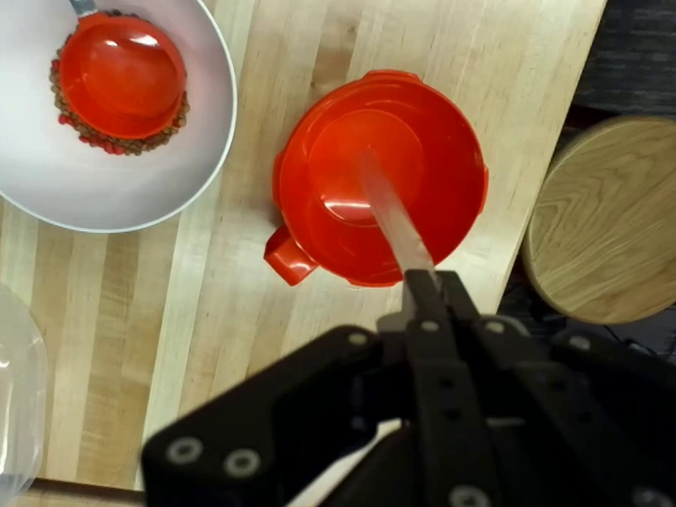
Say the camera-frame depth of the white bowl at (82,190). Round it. 36cm
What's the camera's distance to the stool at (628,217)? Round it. 78cm
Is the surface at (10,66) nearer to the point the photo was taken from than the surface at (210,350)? Yes
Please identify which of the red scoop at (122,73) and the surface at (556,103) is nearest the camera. The red scoop at (122,73)
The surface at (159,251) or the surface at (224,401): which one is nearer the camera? The surface at (224,401)
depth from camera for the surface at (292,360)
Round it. 11cm
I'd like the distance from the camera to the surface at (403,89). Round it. 35cm
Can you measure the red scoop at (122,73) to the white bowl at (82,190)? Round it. 9cm
